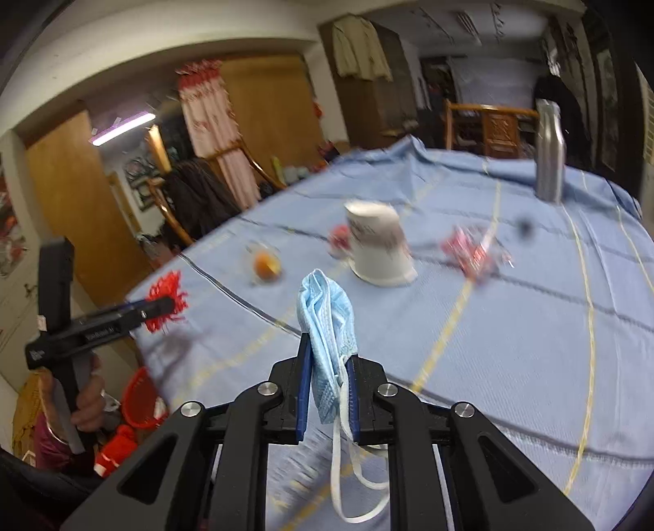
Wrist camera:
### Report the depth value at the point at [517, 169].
~0.440 metres

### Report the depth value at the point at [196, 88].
~1.284 metres

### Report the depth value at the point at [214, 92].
~1.409 metres

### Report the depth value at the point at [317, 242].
~0.393 metres

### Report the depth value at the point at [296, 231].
~0.442 metres

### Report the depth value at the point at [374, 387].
~0.082 metres

